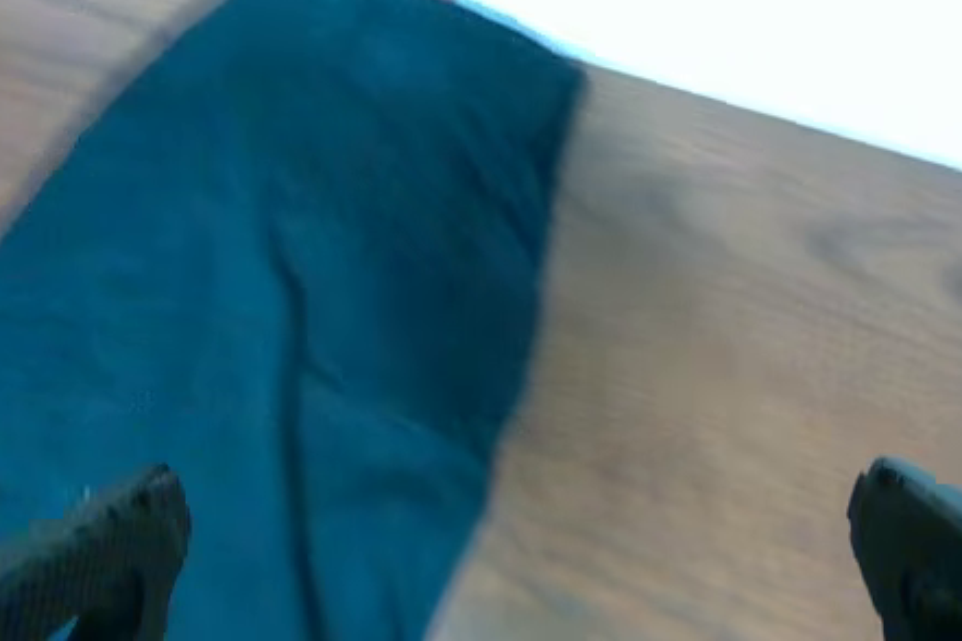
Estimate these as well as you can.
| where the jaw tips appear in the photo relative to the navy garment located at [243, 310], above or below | below |
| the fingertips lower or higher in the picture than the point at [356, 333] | lower |
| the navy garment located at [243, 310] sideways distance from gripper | left by 0.125m |
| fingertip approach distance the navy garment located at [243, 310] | 0.202m |
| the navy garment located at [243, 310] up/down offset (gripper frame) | down by 0.092m |
